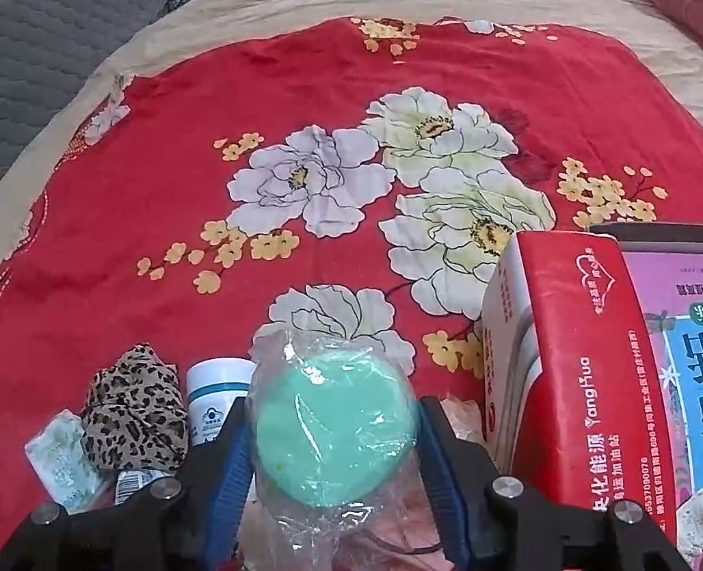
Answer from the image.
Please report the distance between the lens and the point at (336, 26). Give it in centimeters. Roughly 51 cm
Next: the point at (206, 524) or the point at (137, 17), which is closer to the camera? The point at (206, 524)
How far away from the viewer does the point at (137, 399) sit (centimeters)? Roughly 22 cm
